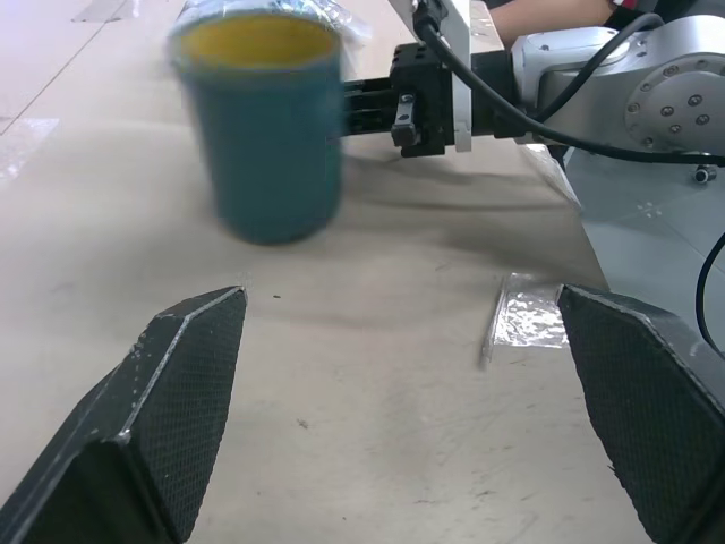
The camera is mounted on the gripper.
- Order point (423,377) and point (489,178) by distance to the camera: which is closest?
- Point (423,377)
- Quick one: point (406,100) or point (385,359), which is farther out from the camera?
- Point (406,100)
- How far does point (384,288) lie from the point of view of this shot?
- 224mm
